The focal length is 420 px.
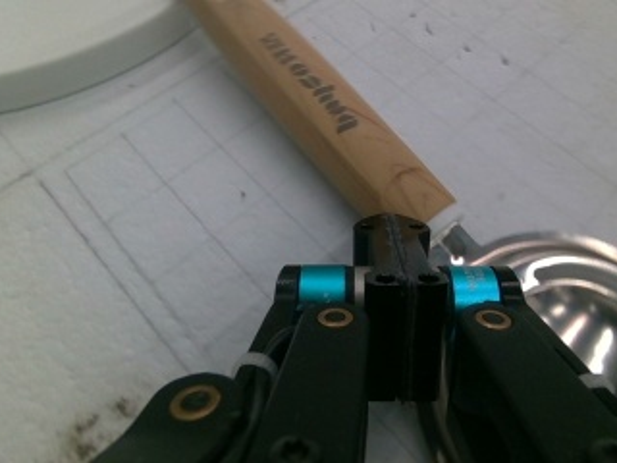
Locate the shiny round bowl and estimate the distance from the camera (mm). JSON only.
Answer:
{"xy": [602, 311], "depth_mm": 104}

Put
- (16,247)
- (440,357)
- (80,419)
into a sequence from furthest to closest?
(16,247)
(80,419)
(440,357)

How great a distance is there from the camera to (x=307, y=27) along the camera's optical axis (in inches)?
6.19

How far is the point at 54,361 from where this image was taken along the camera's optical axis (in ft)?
0.36

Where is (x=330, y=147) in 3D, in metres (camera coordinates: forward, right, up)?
(0.118, 0.007, 0.024)

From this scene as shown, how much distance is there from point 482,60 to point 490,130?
0.03 meters

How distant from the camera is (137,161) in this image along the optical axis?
0.441 ft

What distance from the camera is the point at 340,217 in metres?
0.12

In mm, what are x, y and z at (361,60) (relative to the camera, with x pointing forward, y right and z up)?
(149, 19, 61)

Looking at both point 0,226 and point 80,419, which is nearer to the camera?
point 80,419

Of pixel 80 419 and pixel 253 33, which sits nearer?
pixel 80 419

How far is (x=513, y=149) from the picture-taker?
12.9 cm

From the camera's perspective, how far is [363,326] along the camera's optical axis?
6.7 centimetres

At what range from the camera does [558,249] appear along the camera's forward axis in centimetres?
11.3

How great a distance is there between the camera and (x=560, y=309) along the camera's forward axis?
105mm

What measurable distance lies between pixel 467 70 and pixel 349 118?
0.06 meters

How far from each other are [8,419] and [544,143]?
0.17 m
